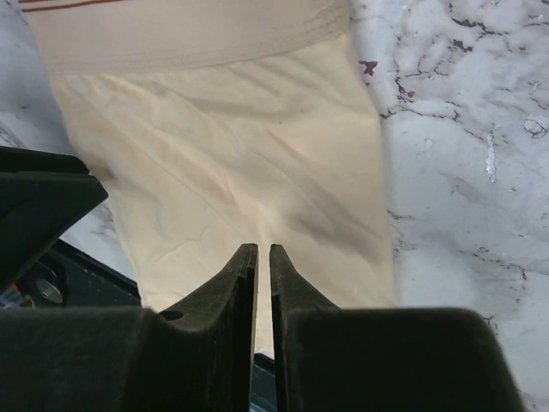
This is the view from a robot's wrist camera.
From the lens, the spot at (287, 39) is about 12.2 centimetres away.
From the lens, the spot at (109, 228) is about 24.2 centimetres away.
From the lens, the spot at (451, 296) is about 16.6 centimetres away.
From the lens, the spot at (177, 239) is about 21.1 centimetres away.
From the lens, the spot at (97, 29) is about 14.9 centimetres away.
From the lens, the spot at (83, 124) is about 18.2 centimetres away.
The distance of the spot at (83, 124) from the spot at (97, 29) is about 5.4 centimetres.
Looking through the camera, the spot at (65, 65) is about 16.5 centimetres away.
